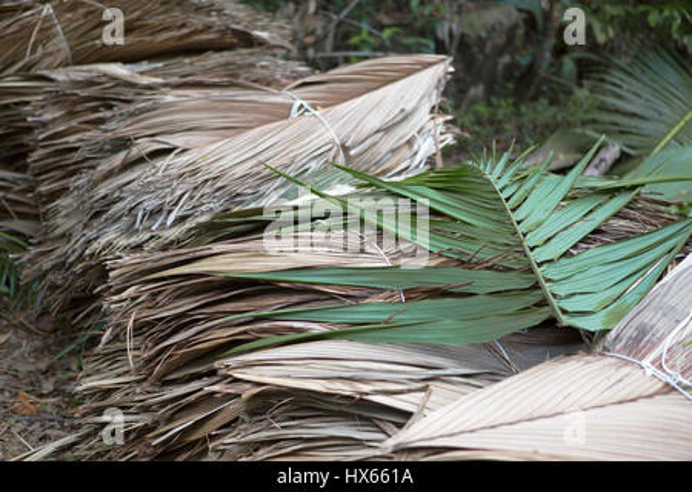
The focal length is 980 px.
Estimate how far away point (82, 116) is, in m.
2.44
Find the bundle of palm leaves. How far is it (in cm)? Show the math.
Pixel: (365, 314)
Edge pixels: (88, 392), (688, 222)
Size in pixels = sqrt((688 - 88)**2 + (392 - 222)**2) = 624 px
Real size ~ 117.7 cm
Depth = focal length * real size / size in pixels = 980 * 117.7 / 624 = 184.8 cm
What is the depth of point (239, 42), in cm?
283.3
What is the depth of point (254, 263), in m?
1.90
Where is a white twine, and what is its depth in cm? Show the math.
Pixel: (312, 111)
Edge pixels: (285, 89), (345, 165)
Size in pixels = sqrt((345 - 285)**2 + (165 - 89)**2) = 97 px
Real size ~ 23.9 cm
Depth = focal length * real size / size in pixels = 980 * 23.9 / 97 = 241.5 cm
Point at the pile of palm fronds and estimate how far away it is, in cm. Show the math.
Pixel: (209, 146)
Edge pixels: (37, 192), (443, 82)
Size in pixels = sqrt((443 - 37)**2 + (192 - 82)**2) = 421 px
Real size ~ 102.2 cm
Depth = focal length * real size / size in pixels = 980 * 102.2 / 421 = 237.9 cm
